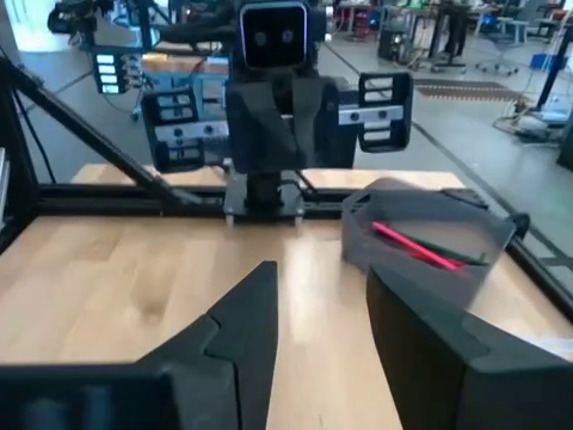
Which is the closer of the two, pixel 548,189 or pixel 438,55? Pixel 548,189
Nearer to camera: pixel 556,117, or pixel 482,233? Pixel 482,233
At what distance from the camera does pixel 438,283 appear? [m] 0.456 meters
Work out whether pixel 423,407 or pixel 202,192 is the more distant one. Pixel 202,192
Distance, pixel 548,189 to pixel 202,192? [m] 3.001 meters
Compute the norm of the vector from pixel 556,117 to pixel 438,55. [m] 2.059 meters
